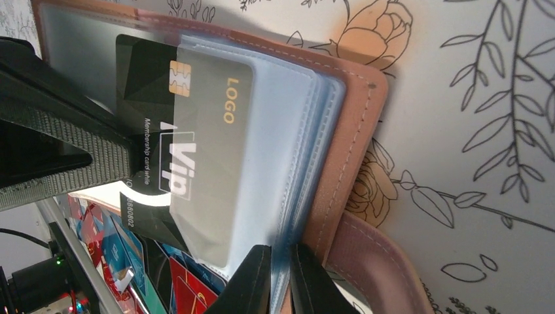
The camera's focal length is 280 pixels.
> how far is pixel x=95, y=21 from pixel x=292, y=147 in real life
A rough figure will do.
approx 4 in
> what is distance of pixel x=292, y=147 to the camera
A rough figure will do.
Roughly 3 in.
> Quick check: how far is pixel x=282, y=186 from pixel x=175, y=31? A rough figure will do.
Straight line: 3 in.
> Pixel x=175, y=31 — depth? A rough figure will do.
Estimated at 4 in.
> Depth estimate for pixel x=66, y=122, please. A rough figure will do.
Pixel x=66, y=122 sits about 4 in away.
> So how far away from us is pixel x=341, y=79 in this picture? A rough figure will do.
It's roughly 3 in from the lens.
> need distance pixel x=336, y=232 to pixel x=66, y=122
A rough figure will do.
I get 4 in.
